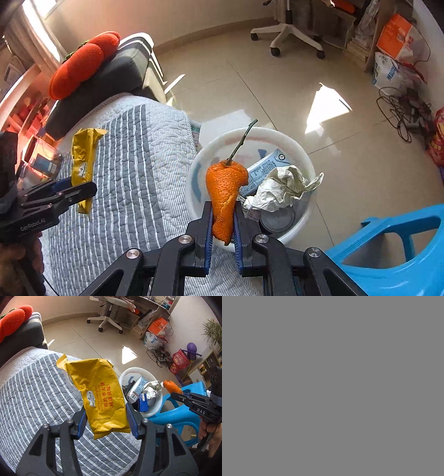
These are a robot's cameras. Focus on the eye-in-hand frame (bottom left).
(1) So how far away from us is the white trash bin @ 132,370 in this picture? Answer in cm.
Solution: 31 centimeters
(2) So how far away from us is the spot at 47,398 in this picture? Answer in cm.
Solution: 21 centimeters
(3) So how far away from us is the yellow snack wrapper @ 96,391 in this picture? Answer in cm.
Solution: 11 centimeters
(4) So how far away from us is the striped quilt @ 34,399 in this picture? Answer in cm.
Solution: 19 centimeters
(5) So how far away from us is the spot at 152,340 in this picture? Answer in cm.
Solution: 102 centimeters
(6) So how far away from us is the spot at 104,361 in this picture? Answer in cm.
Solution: 11 centimeters
